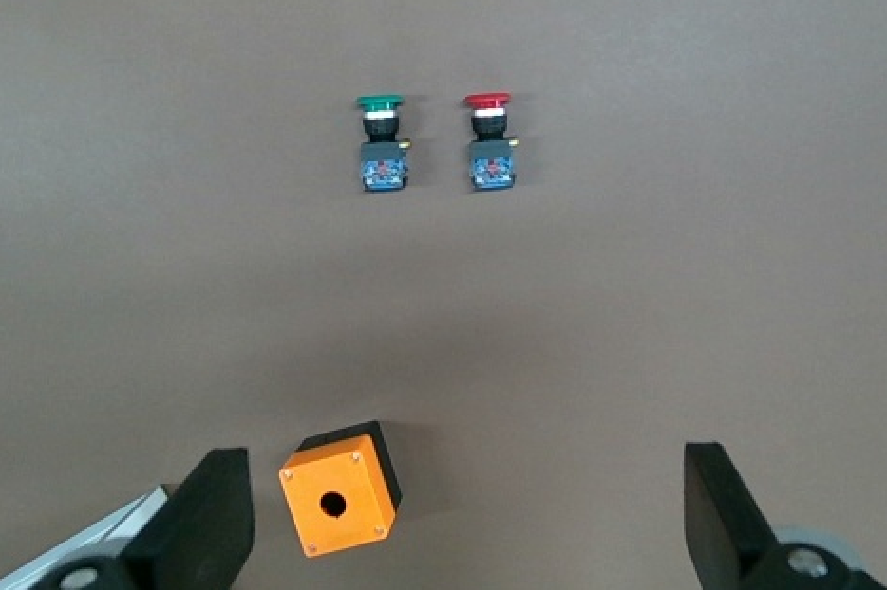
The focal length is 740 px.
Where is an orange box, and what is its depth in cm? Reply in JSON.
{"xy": [337, 480], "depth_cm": 59.6}
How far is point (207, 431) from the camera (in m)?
0.662
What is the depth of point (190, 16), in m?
0.629
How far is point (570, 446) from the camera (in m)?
0.648
